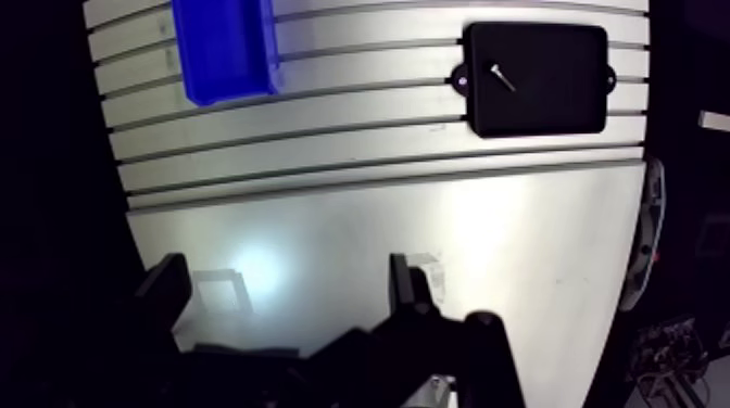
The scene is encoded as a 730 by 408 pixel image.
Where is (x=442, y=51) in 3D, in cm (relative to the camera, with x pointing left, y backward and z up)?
(-10.1, -48.0, 20.2)

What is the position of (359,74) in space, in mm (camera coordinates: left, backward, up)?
(2, -492, 173)

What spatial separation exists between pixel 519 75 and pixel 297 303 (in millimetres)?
455

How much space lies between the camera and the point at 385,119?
0.517 metres

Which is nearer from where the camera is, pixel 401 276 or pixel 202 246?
pixel 401 276

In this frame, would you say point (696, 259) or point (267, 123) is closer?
point (267, 123)

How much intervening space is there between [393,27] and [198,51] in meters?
0.240

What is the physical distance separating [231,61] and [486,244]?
16.84 inches

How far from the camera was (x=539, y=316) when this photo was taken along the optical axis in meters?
0.642

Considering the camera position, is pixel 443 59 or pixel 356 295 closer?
pixel 443 59

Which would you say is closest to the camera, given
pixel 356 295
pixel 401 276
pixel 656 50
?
pixel 401 276

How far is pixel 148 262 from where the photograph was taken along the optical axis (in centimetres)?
59.1

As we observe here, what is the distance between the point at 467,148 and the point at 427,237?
5.35 inches

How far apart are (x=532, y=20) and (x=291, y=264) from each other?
0.472m

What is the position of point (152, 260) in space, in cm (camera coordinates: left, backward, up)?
(32.5, -59.0, -7.1)

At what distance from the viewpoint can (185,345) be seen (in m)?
0.661

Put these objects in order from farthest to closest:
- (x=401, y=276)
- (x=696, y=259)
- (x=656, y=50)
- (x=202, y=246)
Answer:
(x=696, y=259), (x=656, y=50), (x=202, y=246), (x=401, y=276)

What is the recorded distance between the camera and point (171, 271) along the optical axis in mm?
152

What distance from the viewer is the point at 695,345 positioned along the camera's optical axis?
5.579ft

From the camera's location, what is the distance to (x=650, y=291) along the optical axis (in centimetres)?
183.0

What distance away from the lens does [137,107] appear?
0.499m

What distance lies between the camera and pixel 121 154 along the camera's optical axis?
52.6 cm

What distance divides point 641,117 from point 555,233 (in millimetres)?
227
